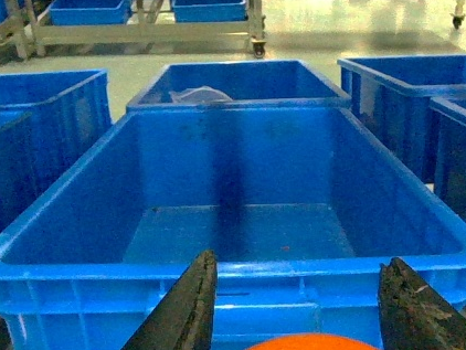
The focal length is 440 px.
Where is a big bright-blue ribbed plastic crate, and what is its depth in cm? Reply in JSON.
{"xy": [255, 84], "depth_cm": 111.1}
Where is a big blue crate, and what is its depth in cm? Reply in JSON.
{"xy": [299, 201], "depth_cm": 71.4}
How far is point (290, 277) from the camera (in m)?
0.268
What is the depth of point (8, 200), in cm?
62.8
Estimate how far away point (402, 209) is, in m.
0.405
